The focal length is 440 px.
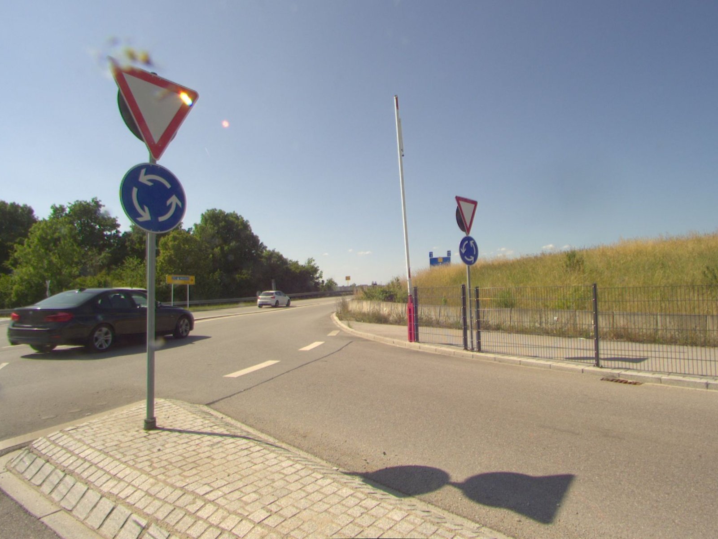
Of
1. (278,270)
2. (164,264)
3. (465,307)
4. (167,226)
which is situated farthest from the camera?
(278,270)

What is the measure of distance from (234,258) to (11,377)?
192ft

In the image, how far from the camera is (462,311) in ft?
50.0

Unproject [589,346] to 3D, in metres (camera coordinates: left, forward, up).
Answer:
(-5.32, 9.92, -1.72)

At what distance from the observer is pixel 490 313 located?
556 inches

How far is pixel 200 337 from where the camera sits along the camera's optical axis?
511 inches

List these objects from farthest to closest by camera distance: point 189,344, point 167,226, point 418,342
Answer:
point 189,344 > point 418,342 > point 167,226

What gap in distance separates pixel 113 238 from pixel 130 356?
59130 mm

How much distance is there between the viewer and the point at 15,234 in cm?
5594

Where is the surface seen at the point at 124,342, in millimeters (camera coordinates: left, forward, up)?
(6198, 11898, -1869)

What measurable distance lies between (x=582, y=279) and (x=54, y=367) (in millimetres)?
16672

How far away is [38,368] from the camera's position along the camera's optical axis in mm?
8222

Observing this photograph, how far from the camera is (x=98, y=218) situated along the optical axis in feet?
207

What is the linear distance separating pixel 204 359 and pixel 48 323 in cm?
347

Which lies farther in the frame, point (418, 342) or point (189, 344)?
point (189, 344)

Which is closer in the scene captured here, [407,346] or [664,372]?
[664,372]

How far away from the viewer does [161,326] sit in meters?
12.0

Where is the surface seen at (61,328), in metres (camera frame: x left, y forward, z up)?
(6.15, 9.37, -1.17)

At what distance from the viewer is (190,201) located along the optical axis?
4.35m

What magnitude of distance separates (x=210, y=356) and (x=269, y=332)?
4.79m

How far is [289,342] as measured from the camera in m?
11.3

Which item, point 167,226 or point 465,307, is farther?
point 465,307

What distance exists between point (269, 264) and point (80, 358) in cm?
5776
